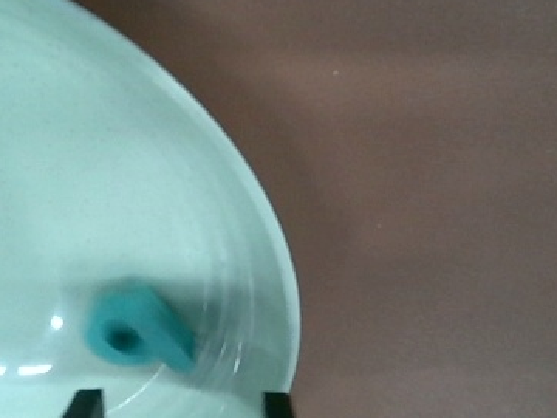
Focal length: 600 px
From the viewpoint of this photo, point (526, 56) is 143mm away.
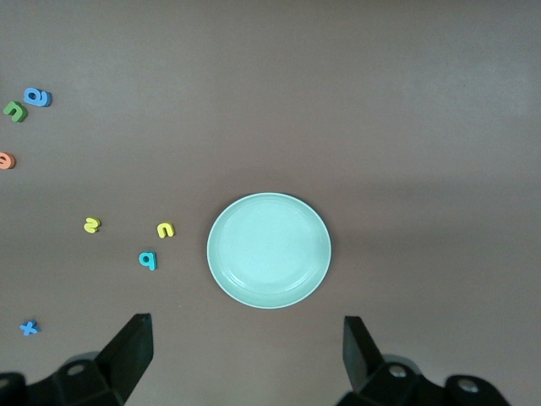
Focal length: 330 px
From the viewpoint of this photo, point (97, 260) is 552mm away.
